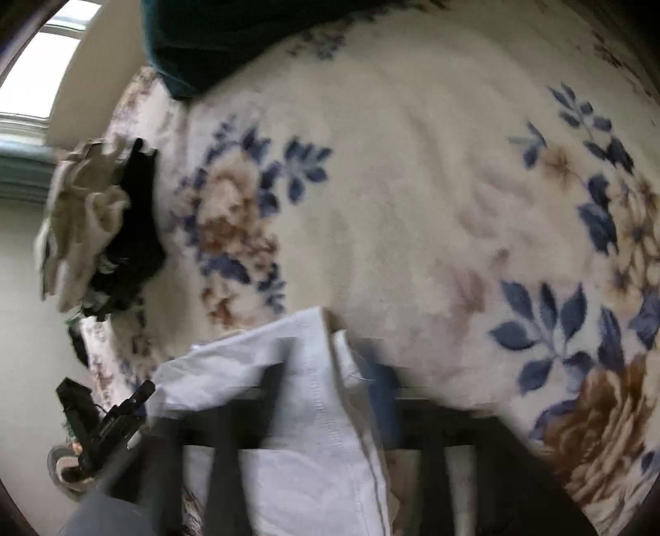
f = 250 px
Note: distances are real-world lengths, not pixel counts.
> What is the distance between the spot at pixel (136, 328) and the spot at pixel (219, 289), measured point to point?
Roughly 250 mm.
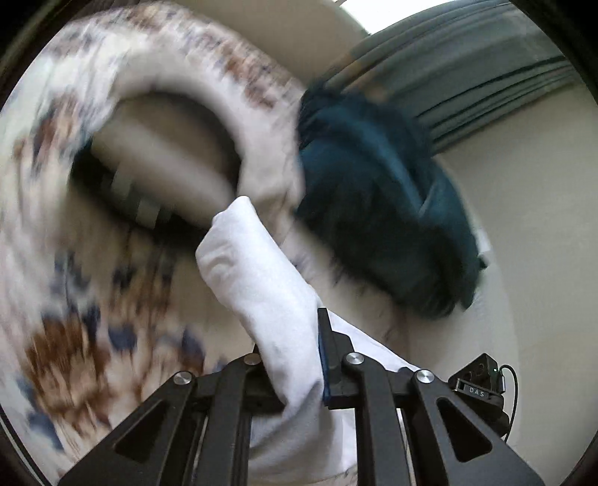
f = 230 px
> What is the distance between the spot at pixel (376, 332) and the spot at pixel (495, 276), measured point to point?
Roughly 603 mm.
